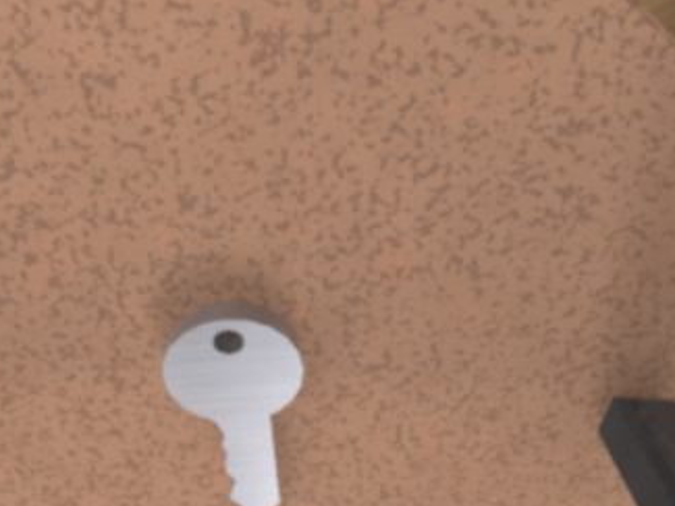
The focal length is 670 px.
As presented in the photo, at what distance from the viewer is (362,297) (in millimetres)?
86

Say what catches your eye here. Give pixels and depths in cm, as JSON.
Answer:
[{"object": "box", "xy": [144, 127], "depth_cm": 7.0}, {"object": "key", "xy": [237, 388], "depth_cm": 8.7}]

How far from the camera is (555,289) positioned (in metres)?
0.088

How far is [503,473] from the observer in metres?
0.108

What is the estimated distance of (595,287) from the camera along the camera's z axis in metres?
0.088

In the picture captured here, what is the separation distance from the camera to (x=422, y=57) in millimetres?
69
